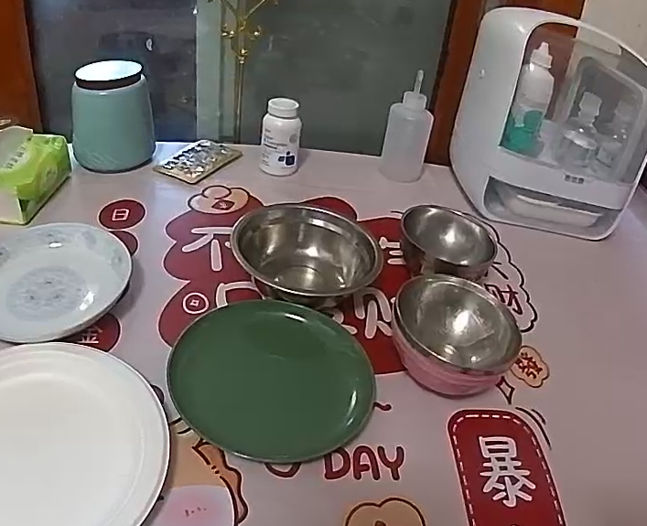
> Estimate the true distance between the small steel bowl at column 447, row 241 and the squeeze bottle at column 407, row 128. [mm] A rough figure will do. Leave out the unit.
203
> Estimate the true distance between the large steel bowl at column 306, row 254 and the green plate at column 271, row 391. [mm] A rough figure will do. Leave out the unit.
185
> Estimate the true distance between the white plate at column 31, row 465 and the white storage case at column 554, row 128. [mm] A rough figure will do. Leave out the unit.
723
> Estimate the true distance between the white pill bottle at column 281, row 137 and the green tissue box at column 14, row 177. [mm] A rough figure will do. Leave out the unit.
336
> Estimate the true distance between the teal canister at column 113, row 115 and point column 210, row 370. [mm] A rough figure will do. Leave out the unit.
391
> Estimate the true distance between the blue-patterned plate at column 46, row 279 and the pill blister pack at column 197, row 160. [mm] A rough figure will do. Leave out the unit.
294
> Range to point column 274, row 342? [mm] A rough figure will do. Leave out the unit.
503
